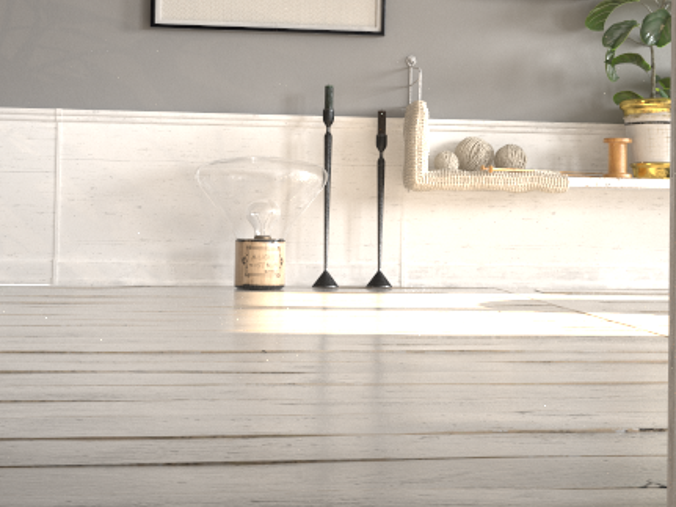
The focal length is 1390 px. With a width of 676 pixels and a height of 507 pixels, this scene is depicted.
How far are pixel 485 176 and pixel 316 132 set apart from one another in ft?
2.15

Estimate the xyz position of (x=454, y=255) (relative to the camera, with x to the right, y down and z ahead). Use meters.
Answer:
(0.41, 0.01, 4.94)

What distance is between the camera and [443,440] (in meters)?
1.48

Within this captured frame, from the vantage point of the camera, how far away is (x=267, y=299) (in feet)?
13.4

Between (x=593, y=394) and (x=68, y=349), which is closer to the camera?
(x=593, y=394)

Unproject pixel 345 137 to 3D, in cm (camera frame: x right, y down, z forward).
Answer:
(3, -41, 491)

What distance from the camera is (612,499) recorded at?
3.81ft

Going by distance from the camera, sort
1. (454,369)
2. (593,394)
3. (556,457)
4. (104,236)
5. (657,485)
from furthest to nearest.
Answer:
(104,236), (454,369), (593,394), (556,457), (657,485)

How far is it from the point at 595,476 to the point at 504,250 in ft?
12.2

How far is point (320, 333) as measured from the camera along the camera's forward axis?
113 inches

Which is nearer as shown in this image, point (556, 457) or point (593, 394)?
point (556, 457)

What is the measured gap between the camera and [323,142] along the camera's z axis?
4902mm

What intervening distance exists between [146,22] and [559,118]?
1.49 metres

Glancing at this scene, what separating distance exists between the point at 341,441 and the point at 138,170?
3.50 meters

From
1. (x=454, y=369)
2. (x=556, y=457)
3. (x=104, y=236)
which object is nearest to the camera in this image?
(x=556, y=457)

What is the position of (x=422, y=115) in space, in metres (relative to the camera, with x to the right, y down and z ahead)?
(0.28, -0.46, 4.61)

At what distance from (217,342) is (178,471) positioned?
50.6 inches

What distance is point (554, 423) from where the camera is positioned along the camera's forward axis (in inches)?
62.3

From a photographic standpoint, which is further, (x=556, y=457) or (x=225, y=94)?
(x=225, y=94)

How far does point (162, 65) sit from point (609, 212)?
167cm

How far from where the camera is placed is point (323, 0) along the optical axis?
4.87 metres

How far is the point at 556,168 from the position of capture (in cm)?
496

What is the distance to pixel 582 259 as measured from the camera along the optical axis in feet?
16.3
